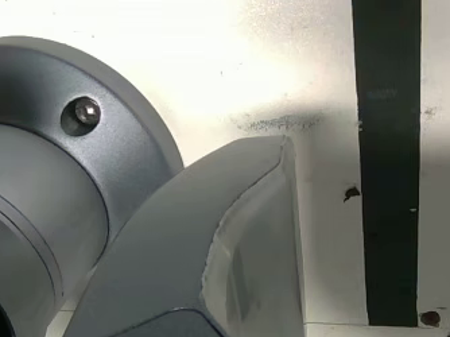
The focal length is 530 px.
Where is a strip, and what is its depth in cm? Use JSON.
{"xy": [388, 123], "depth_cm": 17.3}
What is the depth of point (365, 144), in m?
0.178
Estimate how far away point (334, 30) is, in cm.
16.0
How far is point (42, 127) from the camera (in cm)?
16.8
